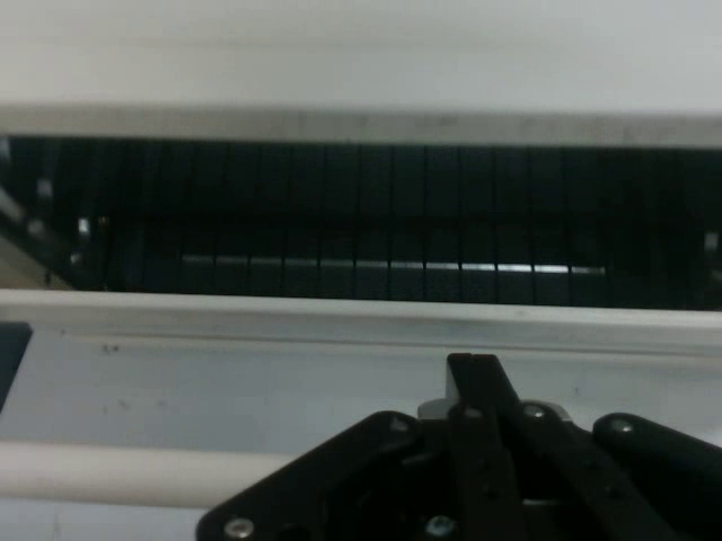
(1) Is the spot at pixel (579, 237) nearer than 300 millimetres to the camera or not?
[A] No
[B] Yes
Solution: [A]
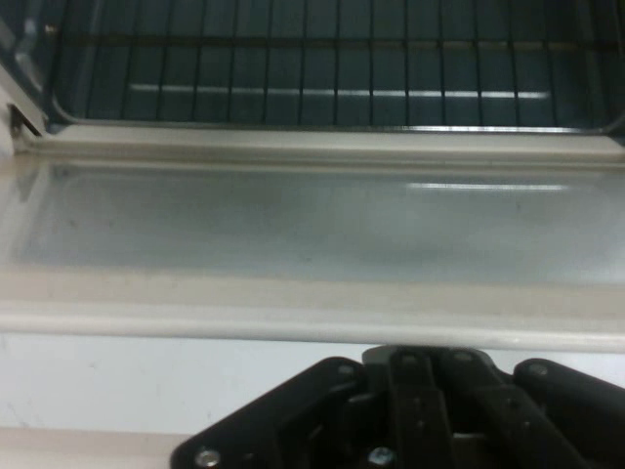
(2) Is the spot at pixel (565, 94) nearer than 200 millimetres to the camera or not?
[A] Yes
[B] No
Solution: [B]
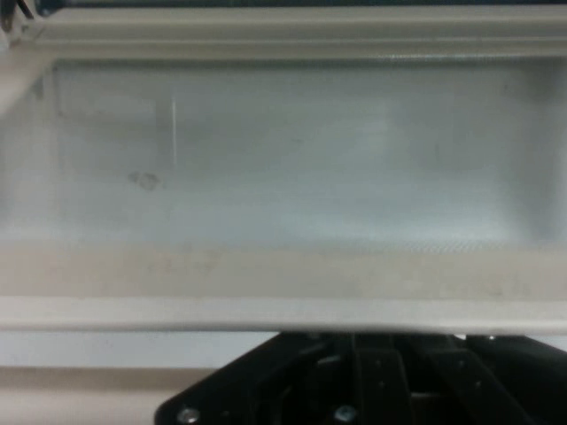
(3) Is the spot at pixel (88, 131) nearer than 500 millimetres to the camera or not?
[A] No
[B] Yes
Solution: [B]
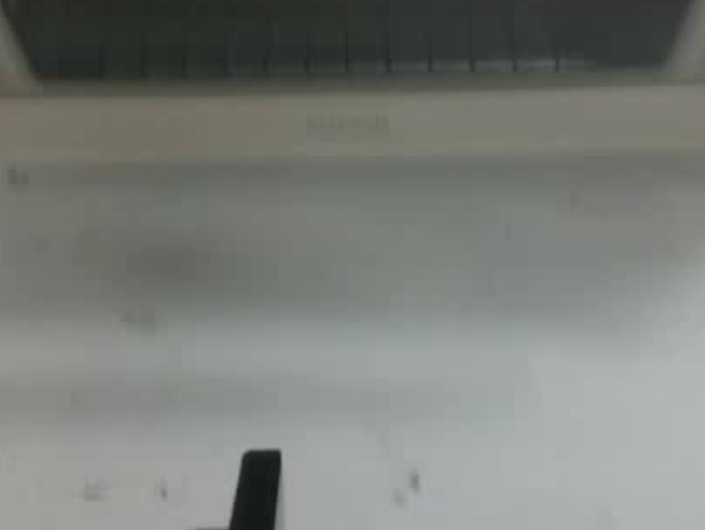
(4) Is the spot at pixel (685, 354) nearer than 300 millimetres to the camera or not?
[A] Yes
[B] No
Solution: [B]
